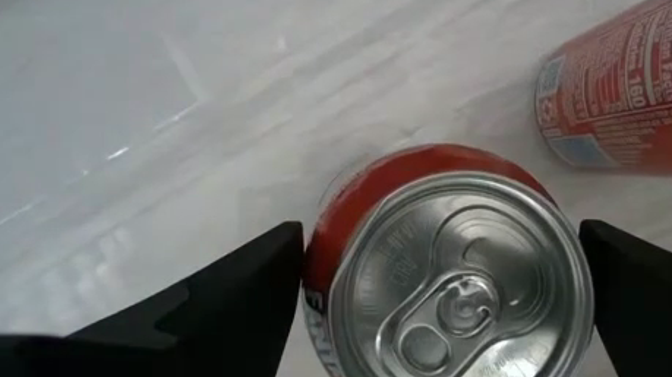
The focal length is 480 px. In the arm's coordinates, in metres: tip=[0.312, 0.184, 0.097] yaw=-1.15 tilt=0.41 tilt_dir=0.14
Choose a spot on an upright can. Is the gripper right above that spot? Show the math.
Upright can: pixel (448, 292)
Where the gripper would land: (434, 240)
Gap right in the image ≈ -0.002 m
Gap up in the image ≈ -0.008 m
Image right, in the arm's axes = (cos(yaw), sin(yaw)) = (cos(-1.15), sin(-1.15)) = (0.408, -0.913)
Image up, in the arm's axes = (-sin(yaw), cos(yaw)) = (0.913, 0.408)
Move = gap right × image right + gap up × image up = -0.002 × (0.408, -0.913) + (-0.008) × (0.913, 0.408) = (-0.008, -0.001) m
New position = tip + move = (0.312, 0.184) + (-0.008, -0.001) = (0.304, 0.183) m
Distance to move = √((-0.008)² + (-0.001)²) = 0.008 m
Lined up (within 0.02 m)? 0.008 < 0.02, so yes
